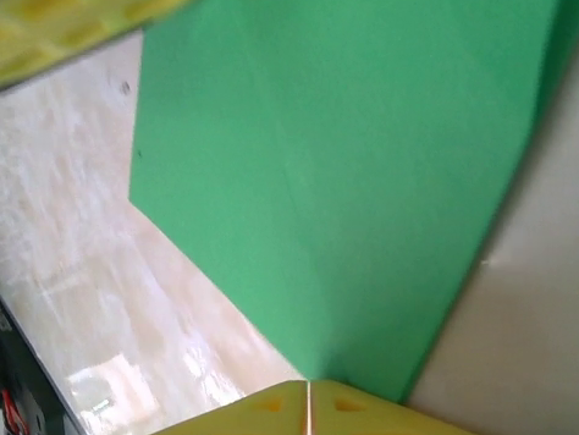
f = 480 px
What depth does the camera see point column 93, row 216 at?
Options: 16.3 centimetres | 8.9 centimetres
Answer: 16.3 centimetres
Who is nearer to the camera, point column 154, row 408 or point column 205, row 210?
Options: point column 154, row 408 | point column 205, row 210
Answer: point column 205, row 210
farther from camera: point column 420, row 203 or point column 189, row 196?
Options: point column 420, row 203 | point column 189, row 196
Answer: point column 189, row 196
